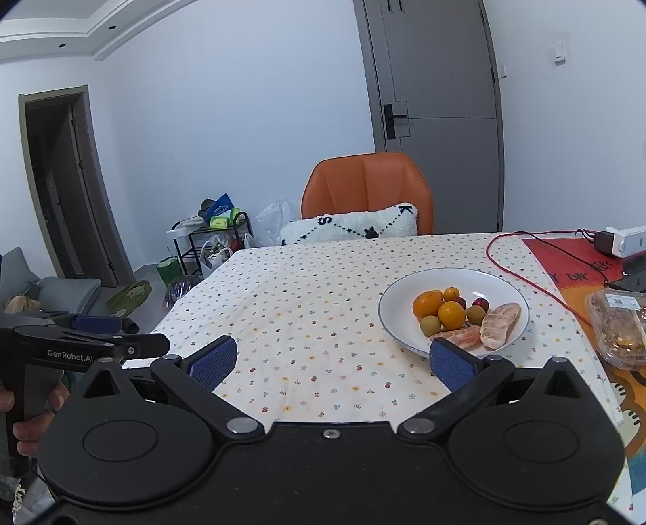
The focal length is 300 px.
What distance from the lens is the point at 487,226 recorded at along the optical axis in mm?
1955

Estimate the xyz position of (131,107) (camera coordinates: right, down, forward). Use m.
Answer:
(-1.761, -1.394, 1.934)

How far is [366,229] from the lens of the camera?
1.021 metres

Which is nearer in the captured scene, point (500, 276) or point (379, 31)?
point (500, 276)

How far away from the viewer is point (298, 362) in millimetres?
375

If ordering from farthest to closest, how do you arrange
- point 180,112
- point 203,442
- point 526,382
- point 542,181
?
point 180,112 → point 542,181 → point 526,382 → point 203,442

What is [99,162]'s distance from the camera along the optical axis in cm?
206.3

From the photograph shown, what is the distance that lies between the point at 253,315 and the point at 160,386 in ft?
1.407

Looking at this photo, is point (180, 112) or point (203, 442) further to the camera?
point (180, 112)

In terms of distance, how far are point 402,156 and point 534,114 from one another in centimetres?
86.2

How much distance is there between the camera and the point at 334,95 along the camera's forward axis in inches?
68.93

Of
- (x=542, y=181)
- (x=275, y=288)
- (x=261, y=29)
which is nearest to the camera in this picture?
(x=275, y=288)

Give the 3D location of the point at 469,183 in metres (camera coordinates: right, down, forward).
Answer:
(0.935, -0.566, 1.846)

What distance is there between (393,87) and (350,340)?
1806 millimetres

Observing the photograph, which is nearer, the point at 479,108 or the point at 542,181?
the point at 542,181

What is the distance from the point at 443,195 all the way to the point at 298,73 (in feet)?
4.233

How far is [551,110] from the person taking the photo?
96.1 cm

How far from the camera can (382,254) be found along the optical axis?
2.090ft

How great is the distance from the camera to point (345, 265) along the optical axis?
2.006 feet

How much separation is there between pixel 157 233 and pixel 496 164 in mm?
2856

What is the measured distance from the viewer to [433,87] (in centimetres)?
160.7

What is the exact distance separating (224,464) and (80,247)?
358.5cm

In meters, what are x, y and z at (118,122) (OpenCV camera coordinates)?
(-1.942, -1.316, 2.003)
